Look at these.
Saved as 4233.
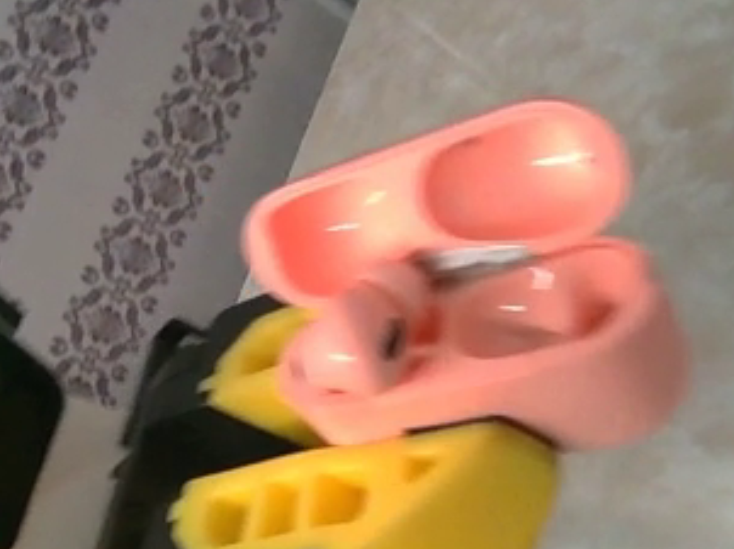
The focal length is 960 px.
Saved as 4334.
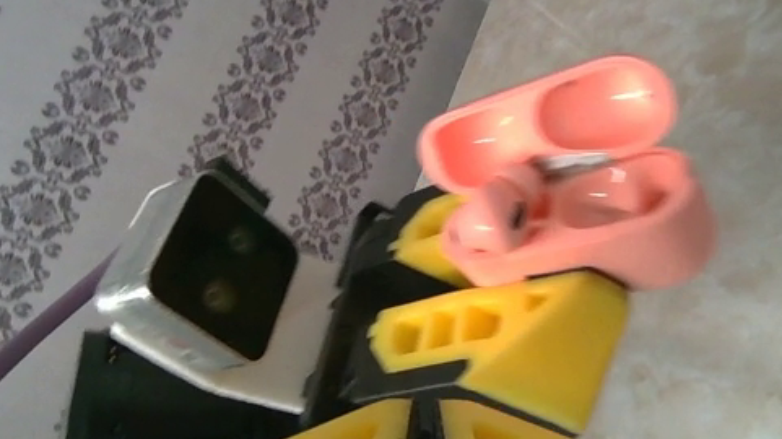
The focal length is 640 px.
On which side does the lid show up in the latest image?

right

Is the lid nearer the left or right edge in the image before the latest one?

right

